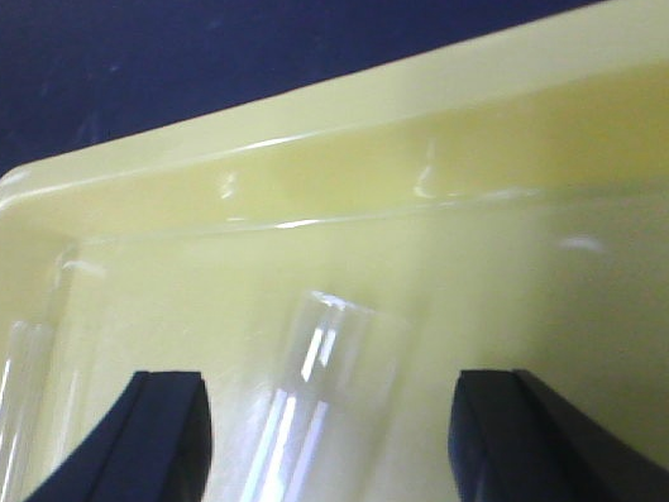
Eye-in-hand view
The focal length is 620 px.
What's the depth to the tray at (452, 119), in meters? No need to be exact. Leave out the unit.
0.13
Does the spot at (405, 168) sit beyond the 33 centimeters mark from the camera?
No
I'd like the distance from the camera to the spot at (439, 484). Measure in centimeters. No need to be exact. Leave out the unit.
15
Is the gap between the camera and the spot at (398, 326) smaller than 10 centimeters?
No
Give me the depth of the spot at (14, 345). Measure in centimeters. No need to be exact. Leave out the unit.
25
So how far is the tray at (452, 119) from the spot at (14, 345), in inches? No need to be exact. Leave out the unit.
8
